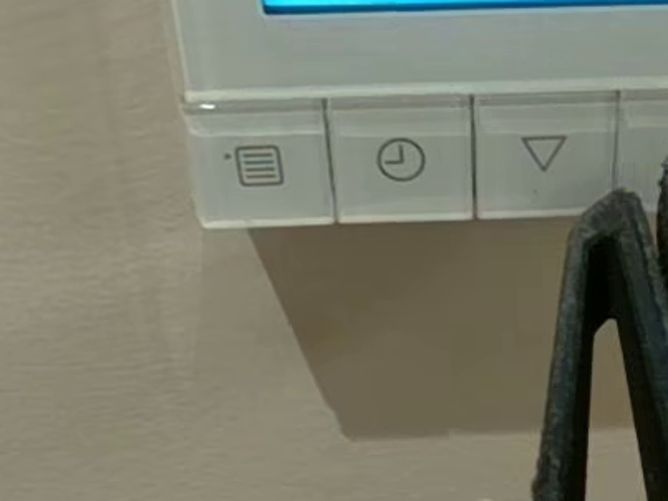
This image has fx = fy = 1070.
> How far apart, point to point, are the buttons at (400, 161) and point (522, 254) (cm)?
Around 3.1 cm.
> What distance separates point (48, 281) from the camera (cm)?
The depth is 15.2 cm.
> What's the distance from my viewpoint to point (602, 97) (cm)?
It's 11.6 cm away.
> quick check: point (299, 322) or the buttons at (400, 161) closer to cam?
That would be the buttons at (400, 161).
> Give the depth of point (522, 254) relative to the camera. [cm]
Point (522, 254) sits about 14.4 cm away.
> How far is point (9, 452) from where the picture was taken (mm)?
Estimated at 166 mm.
